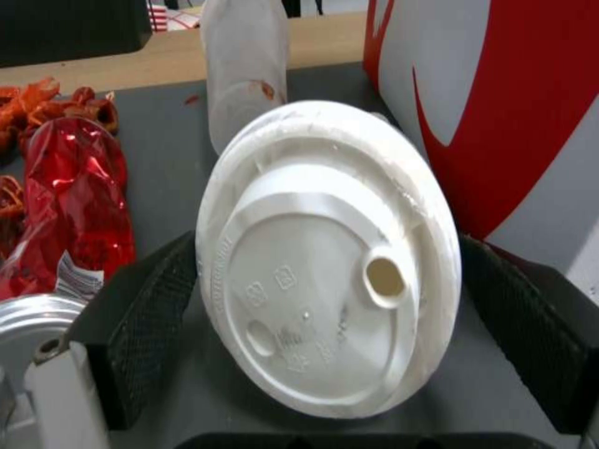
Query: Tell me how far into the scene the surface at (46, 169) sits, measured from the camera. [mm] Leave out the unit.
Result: 161
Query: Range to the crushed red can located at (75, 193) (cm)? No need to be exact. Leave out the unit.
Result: 16
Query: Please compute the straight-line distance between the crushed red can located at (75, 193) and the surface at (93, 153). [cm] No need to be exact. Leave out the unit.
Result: 3
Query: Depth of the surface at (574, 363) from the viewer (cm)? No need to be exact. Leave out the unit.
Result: 7
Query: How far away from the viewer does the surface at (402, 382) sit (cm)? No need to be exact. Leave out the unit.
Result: 10
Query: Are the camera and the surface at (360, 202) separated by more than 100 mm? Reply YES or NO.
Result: NO
